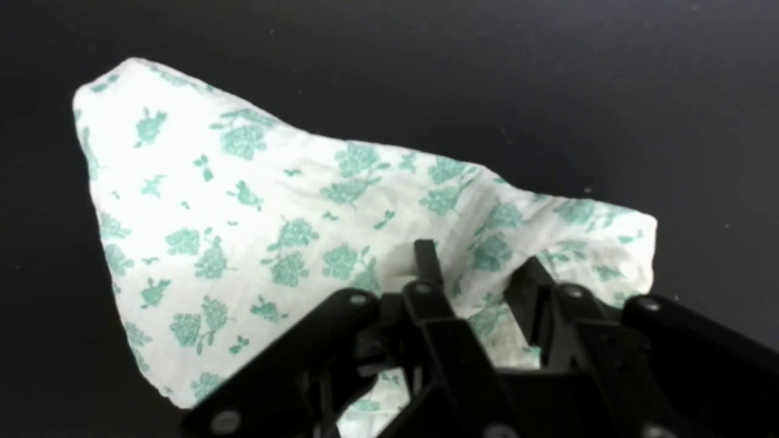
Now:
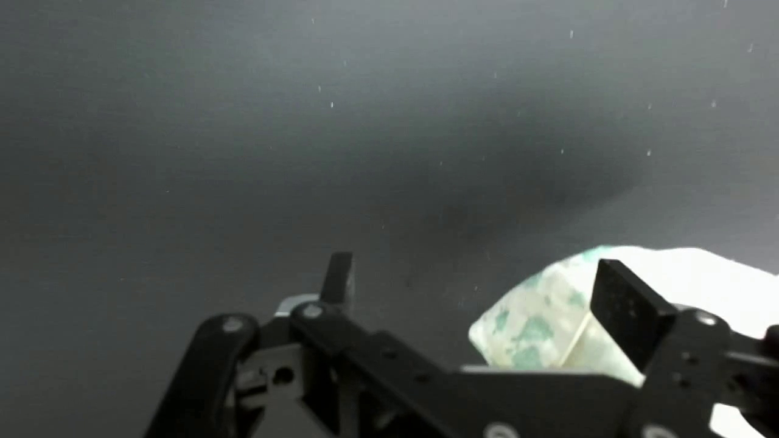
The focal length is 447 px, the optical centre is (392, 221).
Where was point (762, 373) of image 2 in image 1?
on the gripper
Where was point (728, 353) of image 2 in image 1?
on the gripper
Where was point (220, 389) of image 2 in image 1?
on the gripper
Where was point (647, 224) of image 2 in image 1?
out of view
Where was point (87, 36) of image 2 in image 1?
out of view
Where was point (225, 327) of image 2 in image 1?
on the gripper
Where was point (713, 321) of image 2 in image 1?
on the gripper
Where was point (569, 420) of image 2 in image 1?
on the gripper
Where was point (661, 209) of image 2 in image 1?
out of view
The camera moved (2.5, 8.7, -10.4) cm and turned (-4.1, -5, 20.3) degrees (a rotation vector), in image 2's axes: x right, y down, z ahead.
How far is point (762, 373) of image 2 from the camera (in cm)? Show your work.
Same point in image 1: it moves with the camera, so can't triangulate
Depth by eye ≈ 11.1 cm
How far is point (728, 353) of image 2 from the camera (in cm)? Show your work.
Same point in image 1: it moves with the camera, so can't triangulate
Depth by eye ≈ 10.5 cm
